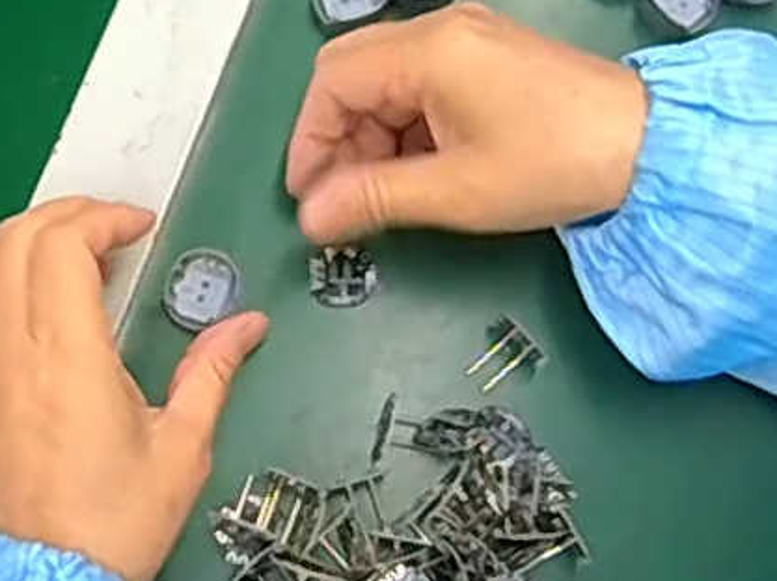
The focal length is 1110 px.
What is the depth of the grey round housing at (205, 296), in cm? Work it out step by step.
Edges: (198, 248), (198, 332)
True size ≈ 3.0 cm
Apparent size = 332 − 248 = 84 px
Depth = focal length × true size ÷ apparent size = 1110 × 3.0 ÷ 84 = 39.6 cm
